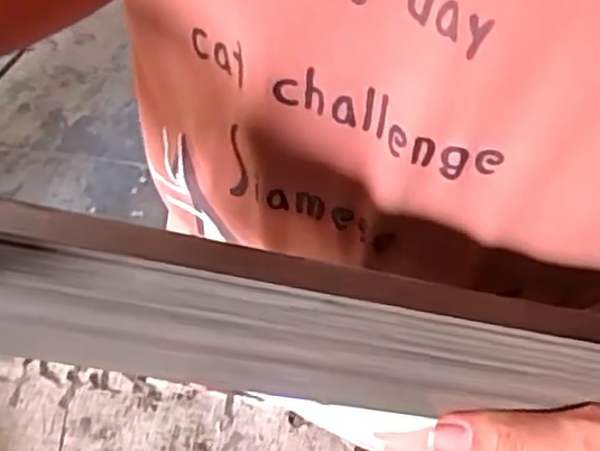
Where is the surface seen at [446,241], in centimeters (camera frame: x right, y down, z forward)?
(5.7, 0.6, 27.9)

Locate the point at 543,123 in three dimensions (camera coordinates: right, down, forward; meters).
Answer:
(0.074, -0.031, 0.217)

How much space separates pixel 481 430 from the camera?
28.9cm

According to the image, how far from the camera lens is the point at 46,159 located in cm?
177.1

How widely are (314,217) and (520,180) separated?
92mm

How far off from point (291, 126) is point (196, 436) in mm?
374

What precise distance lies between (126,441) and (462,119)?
0.448m

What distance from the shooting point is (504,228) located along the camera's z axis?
26.0 centimetres

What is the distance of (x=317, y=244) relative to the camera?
1.025 feet

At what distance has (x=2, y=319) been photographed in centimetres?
25.9

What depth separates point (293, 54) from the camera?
9.67 inches

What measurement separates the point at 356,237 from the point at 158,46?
11.2cm

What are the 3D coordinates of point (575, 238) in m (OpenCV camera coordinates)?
(0.100, 0.005, 0.257)

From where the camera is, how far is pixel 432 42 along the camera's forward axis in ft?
0.701

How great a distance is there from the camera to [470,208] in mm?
256

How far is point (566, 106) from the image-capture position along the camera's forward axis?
0.209 m

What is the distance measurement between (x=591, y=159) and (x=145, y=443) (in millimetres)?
454

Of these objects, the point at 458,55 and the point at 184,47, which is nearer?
the point at 458,55

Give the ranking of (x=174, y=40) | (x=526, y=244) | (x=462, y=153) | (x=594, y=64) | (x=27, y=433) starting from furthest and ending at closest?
1. (x=27, y=433)
2. (x=174, y=40)
3. (x=526, y=244)
4. (x=462, y=153)
5. (x=594, y=64)

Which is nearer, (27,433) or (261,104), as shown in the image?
(261,104)

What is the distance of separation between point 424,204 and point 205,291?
0.083 meters

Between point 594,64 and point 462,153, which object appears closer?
point 594,64

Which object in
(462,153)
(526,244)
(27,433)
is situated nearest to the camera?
(462,153)
